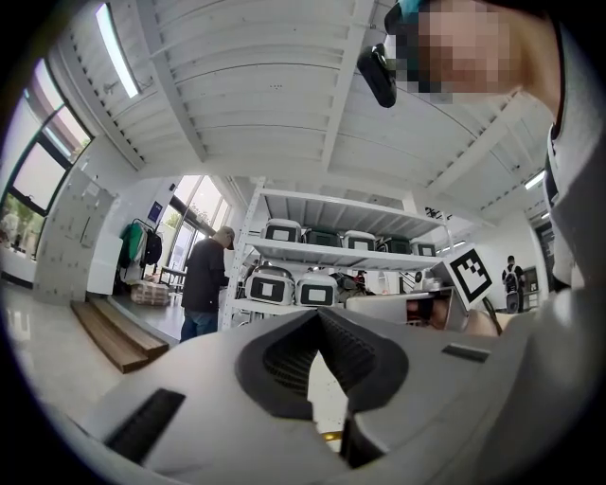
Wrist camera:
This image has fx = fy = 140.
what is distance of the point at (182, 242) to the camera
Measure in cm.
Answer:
320.8 centimetres
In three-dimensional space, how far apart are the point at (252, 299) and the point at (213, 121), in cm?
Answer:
204.0 centimetres
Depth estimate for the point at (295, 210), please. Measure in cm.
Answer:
131.1 centimetres
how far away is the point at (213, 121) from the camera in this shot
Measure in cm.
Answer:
124.9 centimetres
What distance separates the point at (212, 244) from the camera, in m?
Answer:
1.102 metres
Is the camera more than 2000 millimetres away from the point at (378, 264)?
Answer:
no
